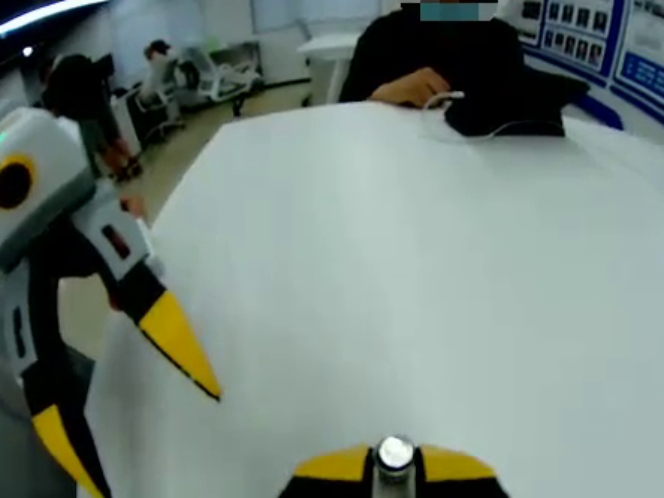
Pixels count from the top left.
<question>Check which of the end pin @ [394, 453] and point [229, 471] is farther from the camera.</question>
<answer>Point [229, 471]</answer>
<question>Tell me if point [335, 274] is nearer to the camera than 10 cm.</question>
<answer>No</answer>
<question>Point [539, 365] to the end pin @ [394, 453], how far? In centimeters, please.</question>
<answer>12.2 cm</answer>
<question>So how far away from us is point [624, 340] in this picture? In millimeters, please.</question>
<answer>150 mm</answer>
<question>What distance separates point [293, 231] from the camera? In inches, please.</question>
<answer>11.0 in</answer>
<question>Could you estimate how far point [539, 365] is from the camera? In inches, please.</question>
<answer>6.1 in</answer>
